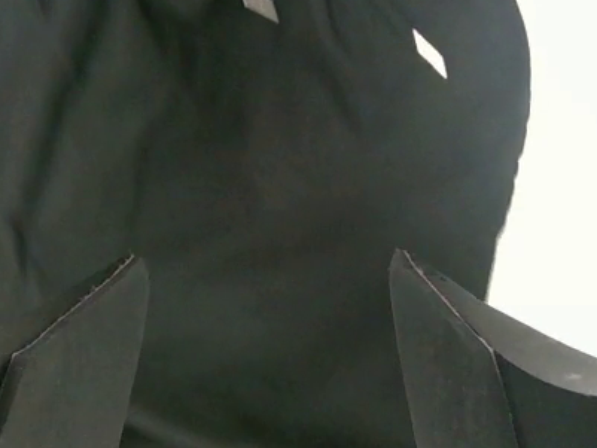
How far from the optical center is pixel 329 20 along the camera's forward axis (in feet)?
0.811

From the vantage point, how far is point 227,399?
31.9cm

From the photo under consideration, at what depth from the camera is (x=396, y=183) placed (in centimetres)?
25.6

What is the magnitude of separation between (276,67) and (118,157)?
0.316 feet

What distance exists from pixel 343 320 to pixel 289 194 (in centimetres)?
6.6

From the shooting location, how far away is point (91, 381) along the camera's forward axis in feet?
0.351

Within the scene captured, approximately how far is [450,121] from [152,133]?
0.470ft

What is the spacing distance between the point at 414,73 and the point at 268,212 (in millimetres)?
93

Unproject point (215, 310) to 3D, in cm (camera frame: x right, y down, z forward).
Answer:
(-4.3, 4.4, 30.7)

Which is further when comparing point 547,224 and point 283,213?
point 283,213

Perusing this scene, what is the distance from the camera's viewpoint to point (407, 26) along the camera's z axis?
0.778 ft

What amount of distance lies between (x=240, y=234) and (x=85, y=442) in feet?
0.621

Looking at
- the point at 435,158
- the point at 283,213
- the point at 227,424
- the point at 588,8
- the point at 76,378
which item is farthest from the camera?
the point at 227,424

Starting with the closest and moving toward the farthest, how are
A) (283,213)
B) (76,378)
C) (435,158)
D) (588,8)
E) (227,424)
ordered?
(76,378) < (588,8) < (435,158) < (283,213) < (227,424)

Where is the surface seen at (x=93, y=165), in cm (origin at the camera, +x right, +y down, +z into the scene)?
(-10.7, -3.0, 30.2)

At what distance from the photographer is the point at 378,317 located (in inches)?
10.89

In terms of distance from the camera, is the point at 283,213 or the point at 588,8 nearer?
the point at 588,8

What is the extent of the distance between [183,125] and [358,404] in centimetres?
16.1

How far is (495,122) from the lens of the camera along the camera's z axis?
0.774 feet

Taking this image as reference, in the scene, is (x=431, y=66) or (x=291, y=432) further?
(x=291, y=432)

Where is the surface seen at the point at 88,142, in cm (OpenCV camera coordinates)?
(-10.8, -4.2, 29.8)

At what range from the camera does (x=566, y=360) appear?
8.0 cm

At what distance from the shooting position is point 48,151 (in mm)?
310
